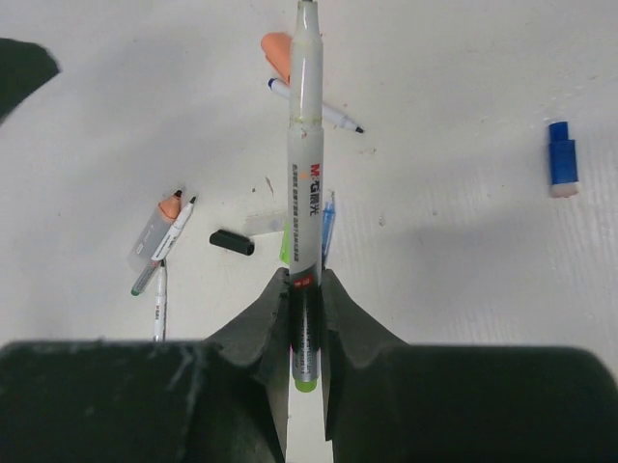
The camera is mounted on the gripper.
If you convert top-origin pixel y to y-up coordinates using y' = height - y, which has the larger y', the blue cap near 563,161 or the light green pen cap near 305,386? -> the blue cap
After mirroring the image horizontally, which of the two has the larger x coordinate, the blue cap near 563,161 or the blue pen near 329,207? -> the blue pen
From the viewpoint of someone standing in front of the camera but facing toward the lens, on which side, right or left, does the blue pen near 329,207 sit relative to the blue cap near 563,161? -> right
